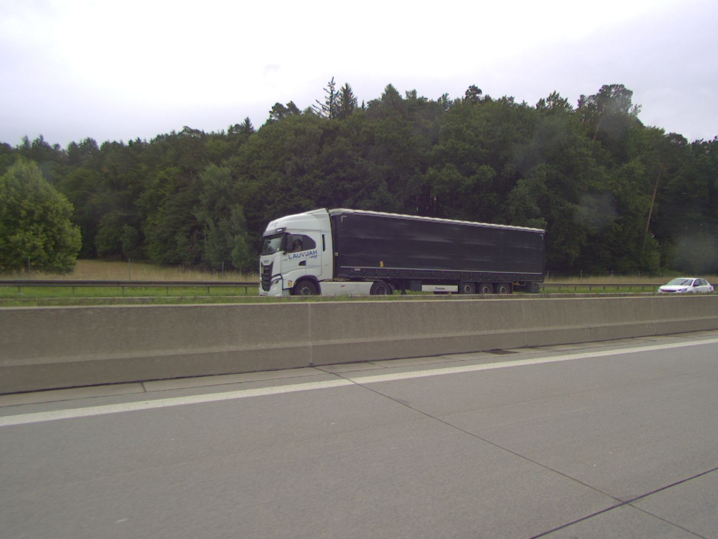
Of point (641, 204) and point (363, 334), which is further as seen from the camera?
point (641, 204)

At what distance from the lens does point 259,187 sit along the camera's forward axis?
7883 cm

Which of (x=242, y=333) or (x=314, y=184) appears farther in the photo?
(x=314, y=184)

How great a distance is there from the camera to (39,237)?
2805 cm

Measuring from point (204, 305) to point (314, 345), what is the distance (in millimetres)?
1840

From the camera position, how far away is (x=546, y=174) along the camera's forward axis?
69.2 metres

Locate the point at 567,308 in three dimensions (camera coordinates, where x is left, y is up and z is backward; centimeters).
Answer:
(-490, -88, -1081)

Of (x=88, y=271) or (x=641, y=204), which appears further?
(x=641, y=204)

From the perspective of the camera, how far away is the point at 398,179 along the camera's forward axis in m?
70.8

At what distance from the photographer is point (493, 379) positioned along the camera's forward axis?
254 inches

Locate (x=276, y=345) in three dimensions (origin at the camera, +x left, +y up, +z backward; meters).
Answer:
(1.28, -1.13, -7.14)

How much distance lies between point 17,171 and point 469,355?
31.8 m

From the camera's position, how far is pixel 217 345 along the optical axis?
674 cm

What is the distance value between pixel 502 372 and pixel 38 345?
246 inches

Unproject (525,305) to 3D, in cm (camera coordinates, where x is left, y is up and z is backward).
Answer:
(-363, -76, -1008)

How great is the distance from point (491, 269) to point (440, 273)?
3512 mm

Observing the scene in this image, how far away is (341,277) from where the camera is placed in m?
20.9

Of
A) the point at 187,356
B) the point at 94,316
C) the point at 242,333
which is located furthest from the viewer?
the point at 242,333

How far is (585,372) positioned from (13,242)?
31403 mm

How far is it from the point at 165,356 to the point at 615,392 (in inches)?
236

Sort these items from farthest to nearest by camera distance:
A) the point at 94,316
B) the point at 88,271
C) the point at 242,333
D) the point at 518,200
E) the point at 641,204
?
the point at 641,204 → the point at 518,200 → the point at 88,271 → the point at 242,333 → the point at 94,316

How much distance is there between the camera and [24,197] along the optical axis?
27606 mm

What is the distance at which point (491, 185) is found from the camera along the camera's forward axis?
69.1m
